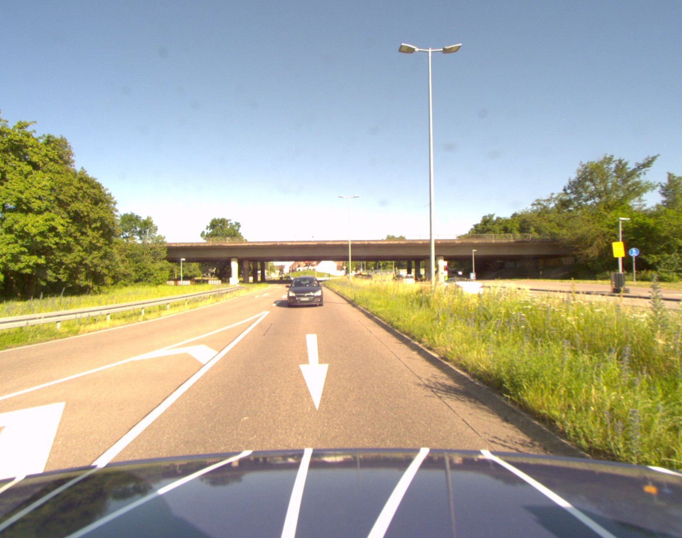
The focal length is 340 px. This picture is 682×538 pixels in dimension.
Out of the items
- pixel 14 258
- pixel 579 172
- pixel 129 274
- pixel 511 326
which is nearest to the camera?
pixel 511 326

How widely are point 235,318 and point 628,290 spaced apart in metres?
27.0

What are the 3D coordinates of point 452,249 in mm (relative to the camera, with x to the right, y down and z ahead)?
(17333, -3043, 57153)

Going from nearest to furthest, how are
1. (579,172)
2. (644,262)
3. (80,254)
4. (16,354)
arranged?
(16,354)
(80,254)
(644,262)
(579,172)

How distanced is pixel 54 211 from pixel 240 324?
1899 cm

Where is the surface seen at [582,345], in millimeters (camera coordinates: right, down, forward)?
(3435, 1118, 5312)

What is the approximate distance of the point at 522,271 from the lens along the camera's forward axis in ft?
239

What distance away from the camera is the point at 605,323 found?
18.9 feet

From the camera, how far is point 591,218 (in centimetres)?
4823

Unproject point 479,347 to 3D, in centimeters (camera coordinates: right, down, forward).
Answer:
(233, 137, 616)

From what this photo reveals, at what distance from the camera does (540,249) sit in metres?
57.6

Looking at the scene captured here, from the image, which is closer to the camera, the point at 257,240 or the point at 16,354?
the point at 16,354

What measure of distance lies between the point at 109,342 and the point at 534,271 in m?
73.3

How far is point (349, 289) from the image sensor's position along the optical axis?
24.5 meters

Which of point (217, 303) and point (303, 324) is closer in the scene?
point (303, 324)

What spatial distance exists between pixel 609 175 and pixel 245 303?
49859 mm

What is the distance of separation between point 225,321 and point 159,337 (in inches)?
127

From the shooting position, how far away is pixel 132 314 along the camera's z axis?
12.3 meters

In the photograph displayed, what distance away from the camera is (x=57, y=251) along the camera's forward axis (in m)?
18.6

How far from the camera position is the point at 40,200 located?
20169 mm

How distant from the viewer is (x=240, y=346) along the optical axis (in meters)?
8.03

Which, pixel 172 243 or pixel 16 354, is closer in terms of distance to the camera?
pixel 16 354

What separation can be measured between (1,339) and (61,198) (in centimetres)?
1269
